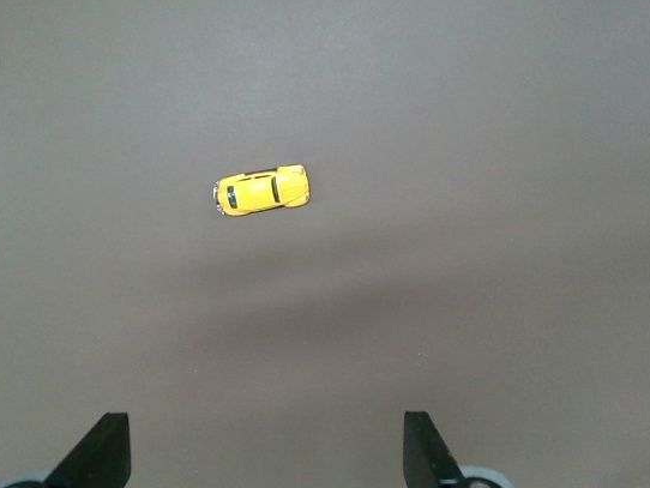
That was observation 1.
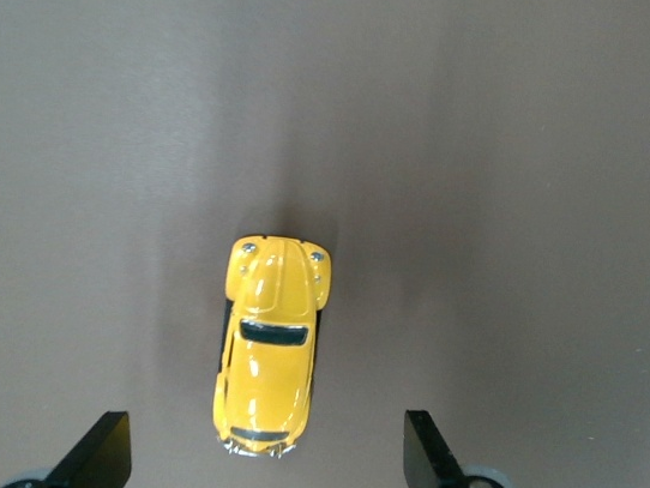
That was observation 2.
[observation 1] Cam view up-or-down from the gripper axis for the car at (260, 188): Up
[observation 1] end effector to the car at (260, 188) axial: 0.364 m
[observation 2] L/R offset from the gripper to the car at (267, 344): 0.002 m to the left
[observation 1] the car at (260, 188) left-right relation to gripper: Left
